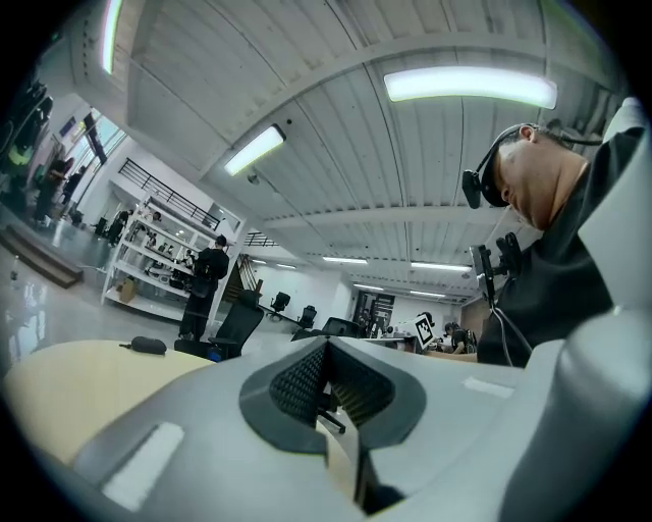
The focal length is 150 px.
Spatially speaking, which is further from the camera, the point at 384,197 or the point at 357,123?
the point at 384,197

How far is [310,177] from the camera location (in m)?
2.175

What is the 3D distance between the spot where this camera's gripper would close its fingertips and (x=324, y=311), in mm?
5255

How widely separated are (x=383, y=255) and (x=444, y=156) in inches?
116.52

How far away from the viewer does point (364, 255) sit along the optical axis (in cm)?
436.1

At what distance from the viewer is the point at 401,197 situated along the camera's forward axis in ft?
6.515

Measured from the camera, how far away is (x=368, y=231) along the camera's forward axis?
123.88 inches

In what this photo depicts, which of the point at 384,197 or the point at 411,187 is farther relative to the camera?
the point at 384,197

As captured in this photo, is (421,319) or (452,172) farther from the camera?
(452,172)

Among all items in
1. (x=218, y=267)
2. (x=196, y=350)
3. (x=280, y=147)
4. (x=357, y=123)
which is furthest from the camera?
(x=218, y=267)

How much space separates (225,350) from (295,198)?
2.622 metres

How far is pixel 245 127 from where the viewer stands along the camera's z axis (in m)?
1.313

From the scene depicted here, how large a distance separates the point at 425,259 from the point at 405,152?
2855 mm

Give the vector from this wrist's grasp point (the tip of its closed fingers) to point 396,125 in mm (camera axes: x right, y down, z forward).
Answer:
(677, -1368, 1019)

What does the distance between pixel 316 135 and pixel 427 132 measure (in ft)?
3.883

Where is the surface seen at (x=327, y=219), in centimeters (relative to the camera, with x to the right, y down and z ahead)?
(2.2, -79.2, 289.2)

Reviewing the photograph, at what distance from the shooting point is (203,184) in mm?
2539

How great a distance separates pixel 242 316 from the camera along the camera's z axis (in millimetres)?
1415

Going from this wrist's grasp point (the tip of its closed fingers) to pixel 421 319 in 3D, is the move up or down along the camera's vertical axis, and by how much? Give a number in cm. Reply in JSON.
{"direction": "down", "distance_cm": 8.6}

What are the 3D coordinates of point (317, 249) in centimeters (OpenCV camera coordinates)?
(-29.4, -37.6, 497.2)

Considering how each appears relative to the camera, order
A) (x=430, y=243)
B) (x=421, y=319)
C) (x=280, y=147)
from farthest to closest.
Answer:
1. (x=430, y=243)
2. (x=280, y=147)
3. (x=421, y=319)

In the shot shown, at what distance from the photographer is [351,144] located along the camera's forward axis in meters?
1.484

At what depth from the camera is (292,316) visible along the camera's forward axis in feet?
17.753

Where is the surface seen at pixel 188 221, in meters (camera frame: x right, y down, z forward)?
(-2.606, -0.742, 2.296)

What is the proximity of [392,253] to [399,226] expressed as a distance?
121.5 cm

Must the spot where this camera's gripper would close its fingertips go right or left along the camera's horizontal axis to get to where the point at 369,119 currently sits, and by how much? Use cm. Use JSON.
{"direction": "right", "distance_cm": 41.2}

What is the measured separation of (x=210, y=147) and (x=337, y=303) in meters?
5.301
